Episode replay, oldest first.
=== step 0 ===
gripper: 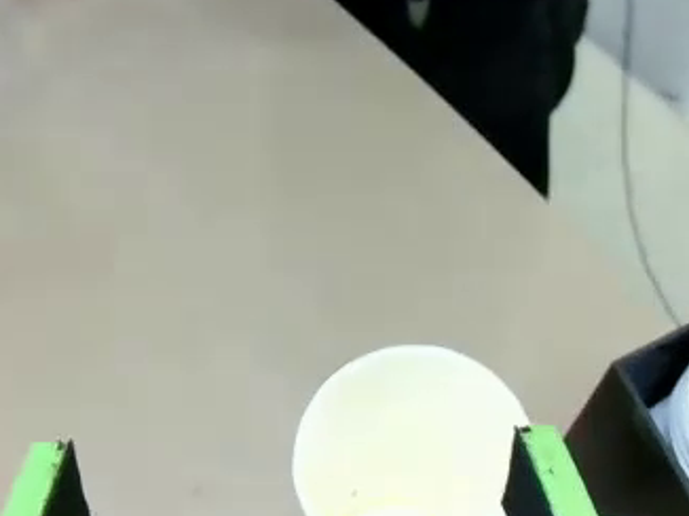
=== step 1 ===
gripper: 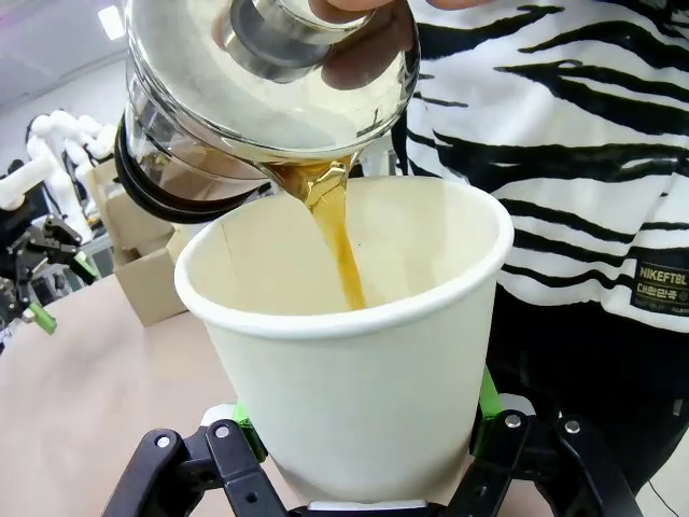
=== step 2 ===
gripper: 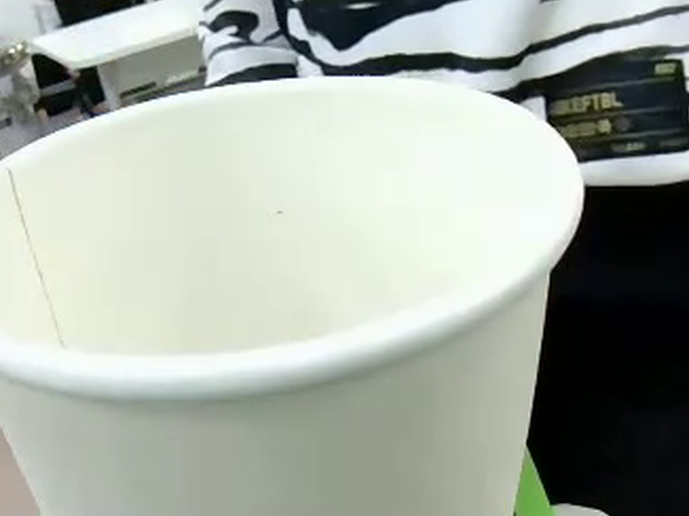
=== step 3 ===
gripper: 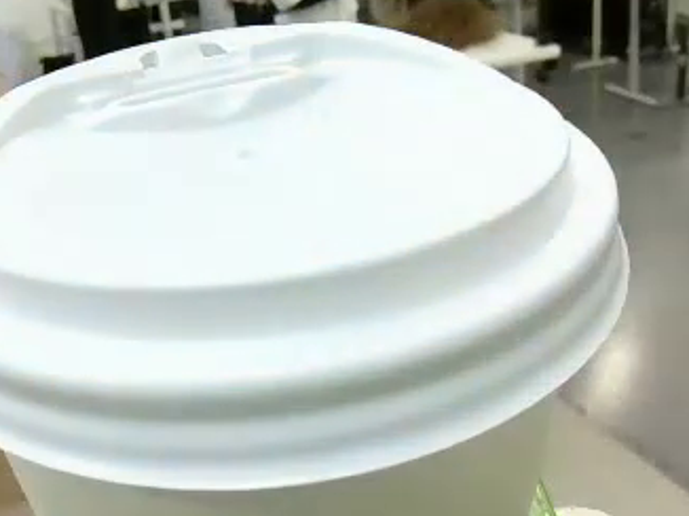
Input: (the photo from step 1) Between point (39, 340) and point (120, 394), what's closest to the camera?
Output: Point (120, 394)
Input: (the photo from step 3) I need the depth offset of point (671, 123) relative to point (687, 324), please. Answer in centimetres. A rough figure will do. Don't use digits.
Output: One hundred seventy-six centimetres
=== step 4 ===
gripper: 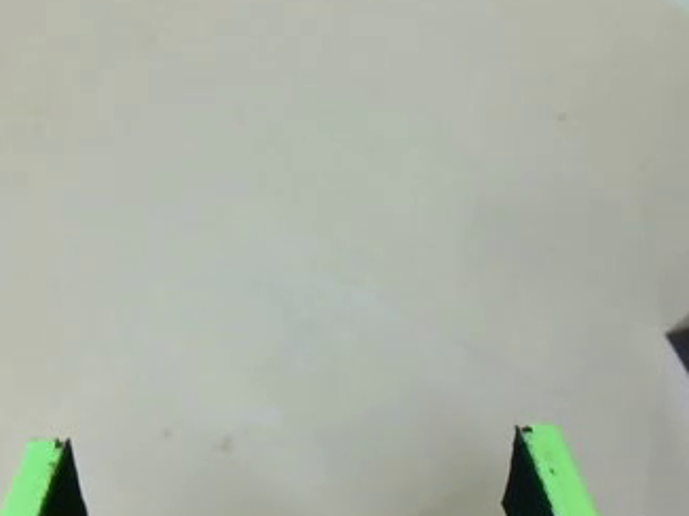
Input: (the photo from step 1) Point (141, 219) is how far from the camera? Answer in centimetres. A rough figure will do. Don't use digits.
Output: Fifty-two centimetres
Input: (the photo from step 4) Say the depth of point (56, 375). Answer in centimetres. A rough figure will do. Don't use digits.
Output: Thirty-two centimetres
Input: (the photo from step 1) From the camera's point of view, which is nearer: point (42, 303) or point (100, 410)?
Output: Point (100, 410)
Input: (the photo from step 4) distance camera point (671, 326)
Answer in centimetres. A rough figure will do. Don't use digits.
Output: Thirty-two centimetres
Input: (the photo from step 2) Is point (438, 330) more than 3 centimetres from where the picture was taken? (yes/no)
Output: Yes
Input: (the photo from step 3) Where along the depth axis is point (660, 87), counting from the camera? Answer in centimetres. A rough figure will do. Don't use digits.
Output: Four hundred seventy centimetres
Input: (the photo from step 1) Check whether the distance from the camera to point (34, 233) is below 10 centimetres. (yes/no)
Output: No
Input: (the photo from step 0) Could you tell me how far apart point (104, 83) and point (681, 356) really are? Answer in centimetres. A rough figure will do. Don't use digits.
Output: Forty-nine centimetres
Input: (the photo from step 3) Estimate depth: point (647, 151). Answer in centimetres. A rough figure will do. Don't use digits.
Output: Three hundred seventy-six centimetres
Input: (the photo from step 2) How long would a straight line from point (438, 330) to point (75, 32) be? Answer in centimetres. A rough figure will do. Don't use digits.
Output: One hundred ninety-two centimetres
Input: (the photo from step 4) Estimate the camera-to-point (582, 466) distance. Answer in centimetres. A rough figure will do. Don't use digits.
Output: Thirty-one centimetres
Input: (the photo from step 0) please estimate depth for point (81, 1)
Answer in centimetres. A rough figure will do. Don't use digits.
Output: Sixty-eight centimetres
